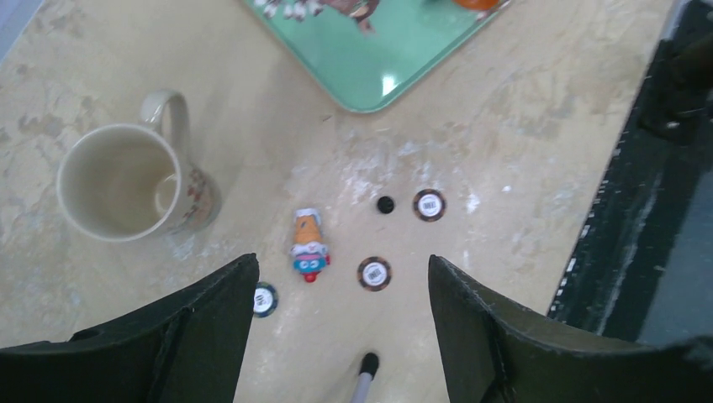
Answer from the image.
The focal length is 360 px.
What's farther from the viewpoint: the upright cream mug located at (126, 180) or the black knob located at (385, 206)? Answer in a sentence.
Comparing the upright cream mug located at (126, 180) with the black knob located at (385, 206), the object at greater depth is the black knob.
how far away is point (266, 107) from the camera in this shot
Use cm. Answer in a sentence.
The camera is separated from point (266, 107) by 43.0cm.
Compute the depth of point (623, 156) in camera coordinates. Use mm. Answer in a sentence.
Measured from the camera, point (623, 156) is 458mm away.
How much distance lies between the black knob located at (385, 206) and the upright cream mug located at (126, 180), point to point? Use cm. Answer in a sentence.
The direct distance between the black knob located at (385, 206) and the upright cream mug located at (126, 180) works out to 26.1cm.
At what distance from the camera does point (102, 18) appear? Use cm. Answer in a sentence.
The range from the camera to point (102, 18) is 42.4cm.
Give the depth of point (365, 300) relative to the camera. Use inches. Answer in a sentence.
The range from the camera to point (365, 300) is 16.5in.
